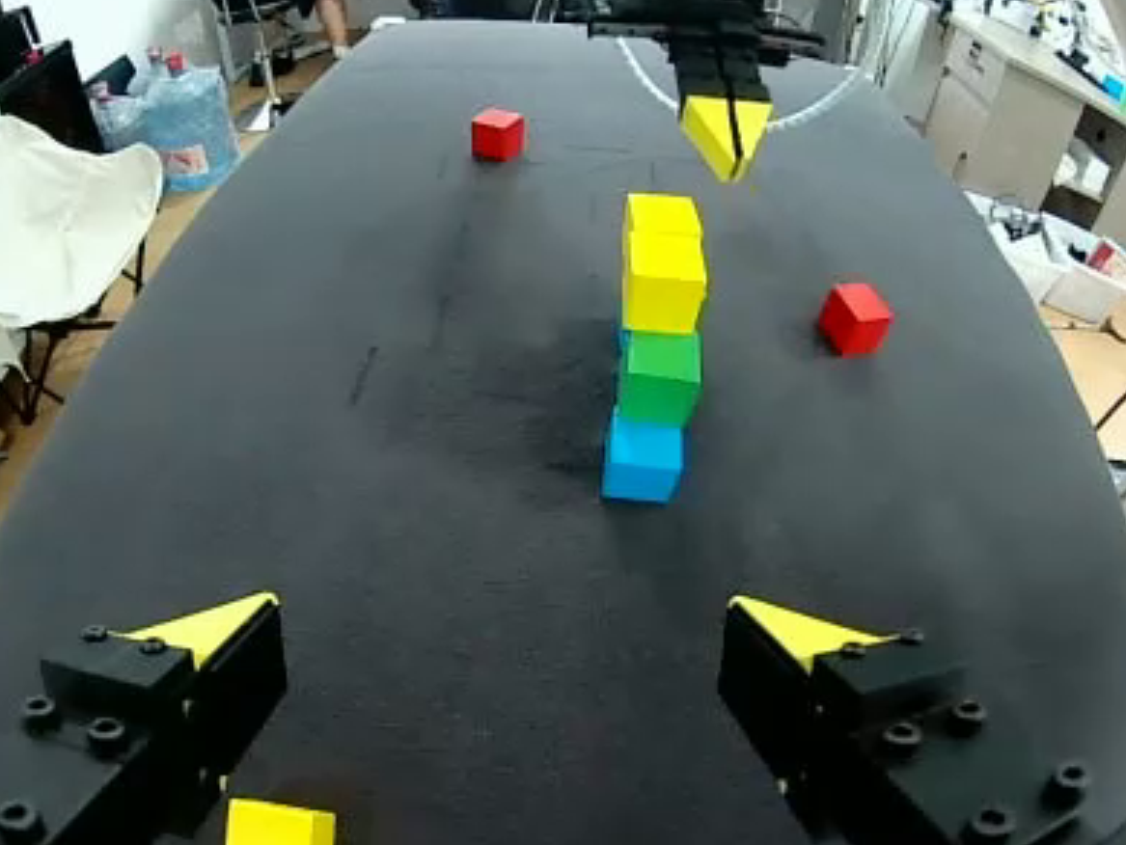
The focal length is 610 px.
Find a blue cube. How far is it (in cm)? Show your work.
Position in the image: (641, 449)
Edges: (605, 456), (680, 465)
Size in the image = sqrt((680 - 605)^2 + (465 - 456)^2) = 76 px
Real size ≈ 3.2 cm
Depth = focal length * real size / size in the image = 610 * 3.2 / 76 = 25.7 cm
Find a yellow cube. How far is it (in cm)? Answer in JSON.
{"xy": [667, 282], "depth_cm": 23.1}
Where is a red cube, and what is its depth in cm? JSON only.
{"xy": [855, 319], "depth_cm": 30.1}
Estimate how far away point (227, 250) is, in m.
0.393
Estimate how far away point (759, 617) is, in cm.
9.1
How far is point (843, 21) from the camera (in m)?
2.110
